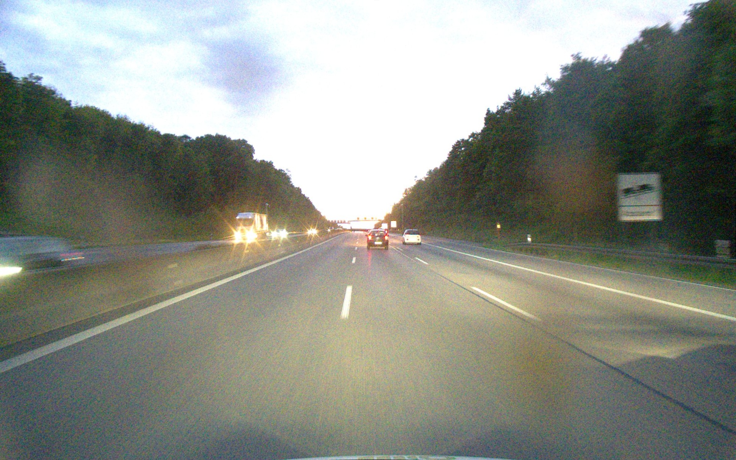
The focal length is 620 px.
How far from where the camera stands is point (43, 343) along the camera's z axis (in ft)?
26.6

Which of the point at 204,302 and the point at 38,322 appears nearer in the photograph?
the point at 38,322

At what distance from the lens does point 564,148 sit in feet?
221

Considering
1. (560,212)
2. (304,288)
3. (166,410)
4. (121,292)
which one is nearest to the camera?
(166,410)

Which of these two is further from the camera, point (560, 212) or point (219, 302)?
point (560, 212)

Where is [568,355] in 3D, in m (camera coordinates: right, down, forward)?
(2.42, 1.53, 7.70)

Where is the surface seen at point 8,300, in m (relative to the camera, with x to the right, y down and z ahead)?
(-4.84, 0.94, 8.19)

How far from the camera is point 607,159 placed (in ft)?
170

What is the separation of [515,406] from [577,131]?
64997mm

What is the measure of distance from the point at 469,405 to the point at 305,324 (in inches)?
197

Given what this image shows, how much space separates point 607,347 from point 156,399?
5.84 metres

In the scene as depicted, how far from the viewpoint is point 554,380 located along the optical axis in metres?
6.39

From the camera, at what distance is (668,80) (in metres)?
40.3

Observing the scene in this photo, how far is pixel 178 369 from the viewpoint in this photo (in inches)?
265

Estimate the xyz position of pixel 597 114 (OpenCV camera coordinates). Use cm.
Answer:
(1956, -935, 5411)

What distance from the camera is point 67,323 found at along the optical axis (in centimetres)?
948

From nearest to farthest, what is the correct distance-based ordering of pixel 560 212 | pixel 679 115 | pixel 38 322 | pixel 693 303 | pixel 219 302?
pixel 38 322 → pixel 219 302 → pixel 693 303 → pixel 679 115 → pixel 560 212

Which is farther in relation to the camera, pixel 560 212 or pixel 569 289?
pixel 560 212

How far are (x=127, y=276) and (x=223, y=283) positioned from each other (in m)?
4.81

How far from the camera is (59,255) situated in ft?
59.3

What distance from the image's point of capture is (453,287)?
55.1ft

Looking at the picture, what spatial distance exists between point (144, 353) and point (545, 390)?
4758 mm

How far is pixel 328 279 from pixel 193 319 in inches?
348
